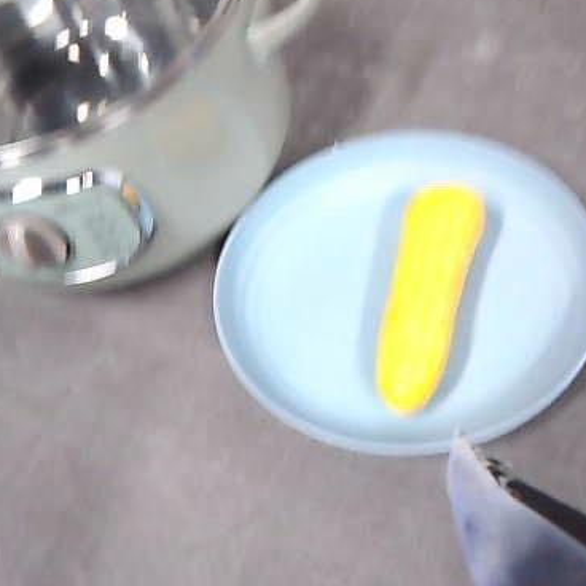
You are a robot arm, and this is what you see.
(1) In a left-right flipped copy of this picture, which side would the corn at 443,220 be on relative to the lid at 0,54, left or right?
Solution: left
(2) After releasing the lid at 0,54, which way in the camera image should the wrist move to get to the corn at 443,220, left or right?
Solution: right
